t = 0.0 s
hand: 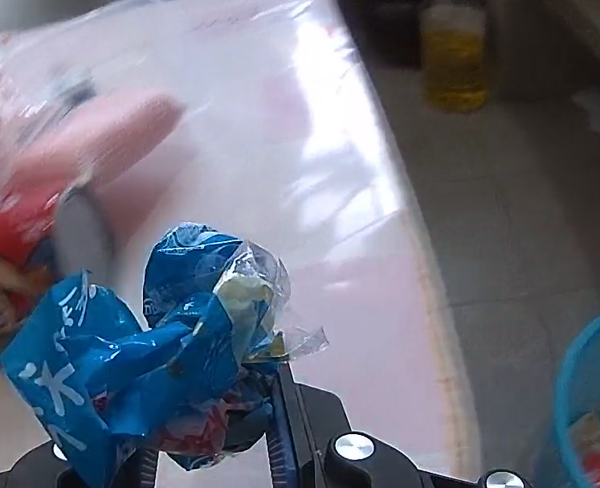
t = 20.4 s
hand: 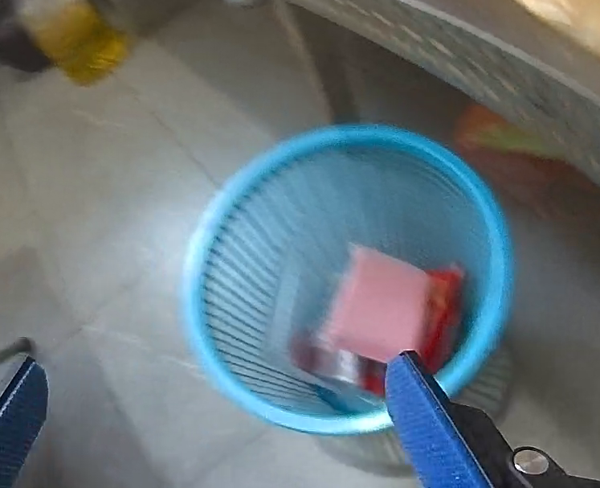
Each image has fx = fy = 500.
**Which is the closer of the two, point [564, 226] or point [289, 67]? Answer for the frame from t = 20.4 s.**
Point [564, 226]

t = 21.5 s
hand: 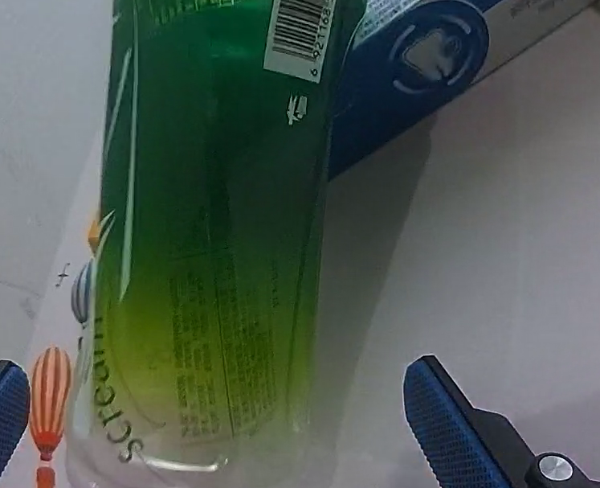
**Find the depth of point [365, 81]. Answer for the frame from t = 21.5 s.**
About 14.0 centimeters

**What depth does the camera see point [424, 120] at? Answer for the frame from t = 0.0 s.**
About 112.5 centimeters

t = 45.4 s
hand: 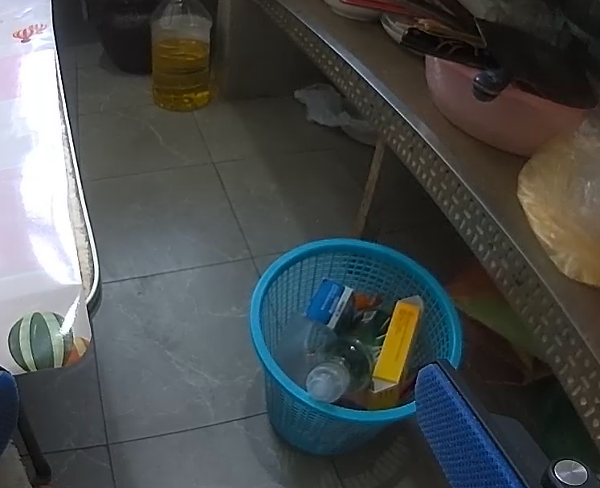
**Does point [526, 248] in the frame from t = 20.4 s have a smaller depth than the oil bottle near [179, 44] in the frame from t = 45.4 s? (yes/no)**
Yes

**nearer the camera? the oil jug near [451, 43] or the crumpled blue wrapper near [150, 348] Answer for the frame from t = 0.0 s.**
The crumpled blue wrapper

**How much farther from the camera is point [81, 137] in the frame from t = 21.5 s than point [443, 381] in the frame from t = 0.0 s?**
21.2 centimeters

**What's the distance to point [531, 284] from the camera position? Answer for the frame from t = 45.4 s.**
About 43.8 centimeters

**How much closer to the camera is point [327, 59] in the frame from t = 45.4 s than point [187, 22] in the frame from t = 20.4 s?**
24.0 centimeters

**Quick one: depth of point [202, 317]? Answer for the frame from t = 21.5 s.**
About 10.3 centimeters

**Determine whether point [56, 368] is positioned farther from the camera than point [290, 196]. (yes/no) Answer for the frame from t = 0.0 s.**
No

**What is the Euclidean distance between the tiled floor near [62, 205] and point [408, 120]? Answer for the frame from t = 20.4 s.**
About 62.4 centimeters

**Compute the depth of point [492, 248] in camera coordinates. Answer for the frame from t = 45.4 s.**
About 48.5 centimeters

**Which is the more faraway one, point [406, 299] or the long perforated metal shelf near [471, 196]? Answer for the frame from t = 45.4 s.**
Point [406, 299]

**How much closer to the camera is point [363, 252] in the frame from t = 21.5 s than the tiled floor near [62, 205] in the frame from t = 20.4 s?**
68.1 centimeters

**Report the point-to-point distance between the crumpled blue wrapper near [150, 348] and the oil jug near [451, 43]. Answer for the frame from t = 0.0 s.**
About 109.7 centimeters

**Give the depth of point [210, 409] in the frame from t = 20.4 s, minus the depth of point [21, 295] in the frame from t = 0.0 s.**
37.4 centimeters

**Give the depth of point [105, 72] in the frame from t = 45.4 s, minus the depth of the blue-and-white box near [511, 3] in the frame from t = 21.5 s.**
120.8 centimeters

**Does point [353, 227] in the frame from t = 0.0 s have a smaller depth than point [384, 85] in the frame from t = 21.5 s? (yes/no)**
No

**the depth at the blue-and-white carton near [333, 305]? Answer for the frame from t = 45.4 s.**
About 49.4 centimeters

